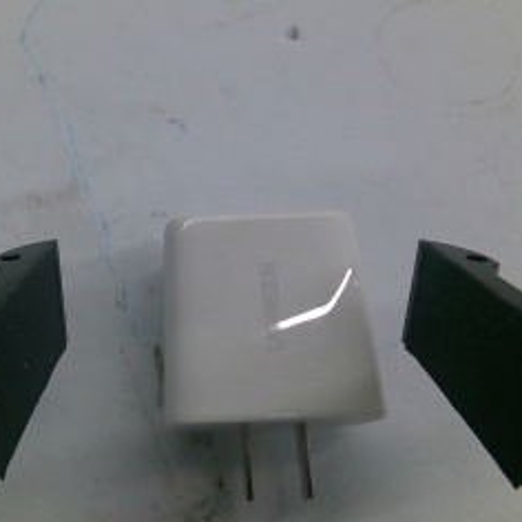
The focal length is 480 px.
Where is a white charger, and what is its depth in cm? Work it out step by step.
Location: (266, 321)
Edge pixels: (165, 360), (375, 352)
Size in the image = sqrt((375 - 165)^2 + (360 - 352)^2) = 210 px
True size ≈ 4.5 cm
Distance = focal length * true size / size in the image = 480 * 4.5 / 210 = 10.3 cm
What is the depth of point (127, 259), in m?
0.143
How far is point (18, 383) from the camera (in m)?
0.080
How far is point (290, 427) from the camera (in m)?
0.124
